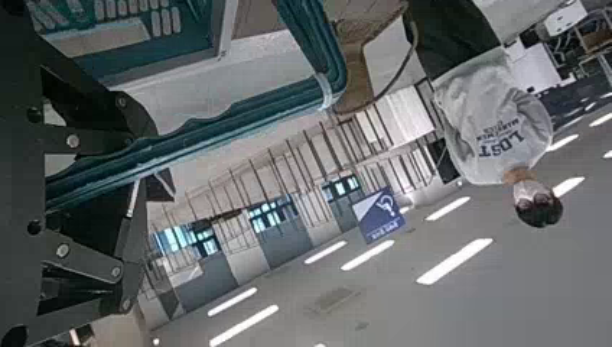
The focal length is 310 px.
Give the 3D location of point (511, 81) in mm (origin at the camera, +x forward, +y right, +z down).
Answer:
(1666, 1091, -513)

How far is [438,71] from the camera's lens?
1738 millimetres

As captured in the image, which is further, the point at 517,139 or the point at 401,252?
the point at 401,252

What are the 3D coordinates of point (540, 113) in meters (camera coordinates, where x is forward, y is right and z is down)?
(1.670, 1.250, -0.343)

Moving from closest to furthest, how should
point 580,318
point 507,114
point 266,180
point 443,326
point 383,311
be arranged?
point 507,114, point 580,318, point 443,326, point 383,311, point 266,180

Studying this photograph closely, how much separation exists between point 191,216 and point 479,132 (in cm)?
363.5

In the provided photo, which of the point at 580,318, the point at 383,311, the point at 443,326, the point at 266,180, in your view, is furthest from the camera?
the point at 266,180

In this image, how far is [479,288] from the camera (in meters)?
3.161

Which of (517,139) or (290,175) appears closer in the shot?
(517,139)

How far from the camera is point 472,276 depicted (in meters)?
3.409

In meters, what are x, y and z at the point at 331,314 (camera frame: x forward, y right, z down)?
(3.971, 0.295, 1.746)

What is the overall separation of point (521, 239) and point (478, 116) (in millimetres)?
2759

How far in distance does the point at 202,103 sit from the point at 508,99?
218.4cm

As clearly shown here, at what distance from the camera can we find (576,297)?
8.225ft

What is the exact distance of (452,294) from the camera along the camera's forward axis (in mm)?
3274

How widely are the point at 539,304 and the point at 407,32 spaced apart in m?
2.479

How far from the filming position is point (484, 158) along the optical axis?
1.718m

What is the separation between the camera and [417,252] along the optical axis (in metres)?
4.586

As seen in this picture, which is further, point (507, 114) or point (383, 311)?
point (383, 311)

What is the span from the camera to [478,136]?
5.588 feet

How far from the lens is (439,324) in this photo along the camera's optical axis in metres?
2.921

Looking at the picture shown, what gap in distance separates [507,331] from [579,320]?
48.3 cm

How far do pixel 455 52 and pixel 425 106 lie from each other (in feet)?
12.933
